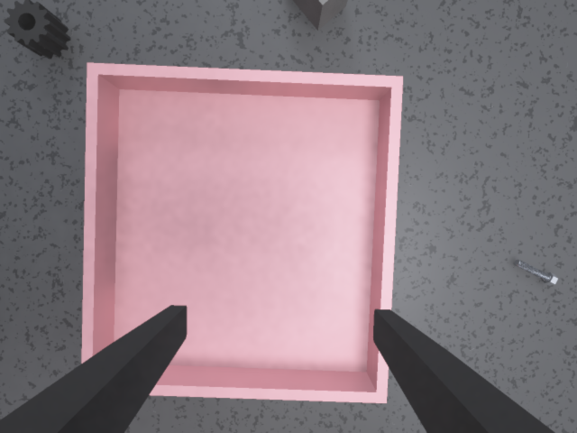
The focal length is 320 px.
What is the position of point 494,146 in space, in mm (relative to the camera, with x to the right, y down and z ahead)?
(148, -50, 231)

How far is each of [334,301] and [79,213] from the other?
0.632ft

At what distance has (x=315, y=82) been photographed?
20.1 cm

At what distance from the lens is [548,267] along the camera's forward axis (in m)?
0.235

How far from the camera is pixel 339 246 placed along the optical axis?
230 mm

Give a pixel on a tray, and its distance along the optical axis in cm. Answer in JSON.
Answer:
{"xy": [243, 225], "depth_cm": 22.9}

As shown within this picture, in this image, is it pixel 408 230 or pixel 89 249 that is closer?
pixel 89 249

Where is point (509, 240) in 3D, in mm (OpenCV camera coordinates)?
(160, 17, 234)

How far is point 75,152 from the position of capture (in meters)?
0.229

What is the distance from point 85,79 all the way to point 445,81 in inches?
10.05

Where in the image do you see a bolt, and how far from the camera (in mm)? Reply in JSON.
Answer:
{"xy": [544, 277], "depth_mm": 229}

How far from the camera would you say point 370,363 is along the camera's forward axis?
223mm

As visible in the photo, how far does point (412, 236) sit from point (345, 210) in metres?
0.053

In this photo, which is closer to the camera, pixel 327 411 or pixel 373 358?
pixel 373 358

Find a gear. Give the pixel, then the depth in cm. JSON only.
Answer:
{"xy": [44, 30], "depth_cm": 20.6}

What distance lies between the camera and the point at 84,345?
0.205 metres

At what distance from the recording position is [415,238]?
233 millimetres

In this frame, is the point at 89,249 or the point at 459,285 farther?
the point at 459,285

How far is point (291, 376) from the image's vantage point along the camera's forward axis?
0.731 feet

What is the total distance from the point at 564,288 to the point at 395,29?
0.223m
